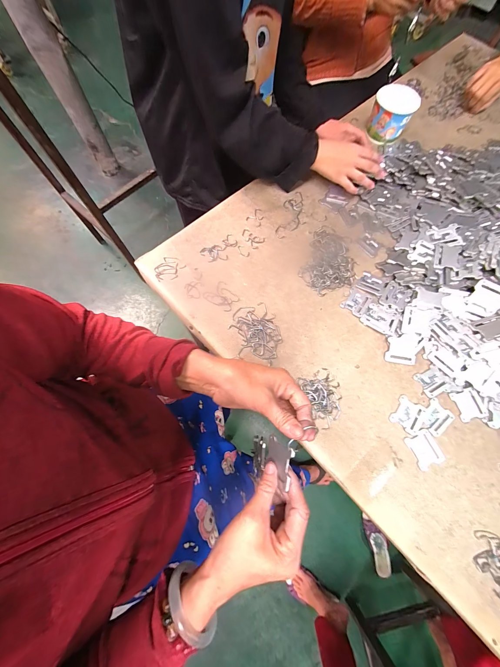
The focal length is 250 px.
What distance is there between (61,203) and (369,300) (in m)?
1.754

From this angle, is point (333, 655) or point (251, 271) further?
point (333, 655)

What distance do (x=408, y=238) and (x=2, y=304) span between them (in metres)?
0.628

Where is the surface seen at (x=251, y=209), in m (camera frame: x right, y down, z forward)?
(0.003, -0.266, 0.537)

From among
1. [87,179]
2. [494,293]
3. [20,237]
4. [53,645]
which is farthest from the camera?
[87,179]

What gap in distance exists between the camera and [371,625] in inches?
32.54

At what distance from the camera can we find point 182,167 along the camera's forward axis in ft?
1.761

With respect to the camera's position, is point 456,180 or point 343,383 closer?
point 343,383

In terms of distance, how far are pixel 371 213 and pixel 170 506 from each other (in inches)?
25.56

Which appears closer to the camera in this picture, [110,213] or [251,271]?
[251,271]

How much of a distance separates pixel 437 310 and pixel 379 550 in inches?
41.66

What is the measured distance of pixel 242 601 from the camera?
3.256 ft

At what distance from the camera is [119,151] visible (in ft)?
5.140

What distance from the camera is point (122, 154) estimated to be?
5.205ft

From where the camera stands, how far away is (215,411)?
1.725ft

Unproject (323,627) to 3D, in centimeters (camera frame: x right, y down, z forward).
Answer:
(21.6, 86.0, 73.4)

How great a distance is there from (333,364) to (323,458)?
0.494ft

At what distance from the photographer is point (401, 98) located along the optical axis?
21.72 inches

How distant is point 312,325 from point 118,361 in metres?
0.319

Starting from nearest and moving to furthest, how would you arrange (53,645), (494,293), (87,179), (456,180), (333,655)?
(53,645) → (494,293) → (456,180) → (333,655) → (87,179)

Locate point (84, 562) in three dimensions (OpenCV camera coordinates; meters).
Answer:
(-0.123, 0.170, 0.186)

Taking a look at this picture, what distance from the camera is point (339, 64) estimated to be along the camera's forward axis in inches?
29.70

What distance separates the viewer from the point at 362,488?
1.225ft
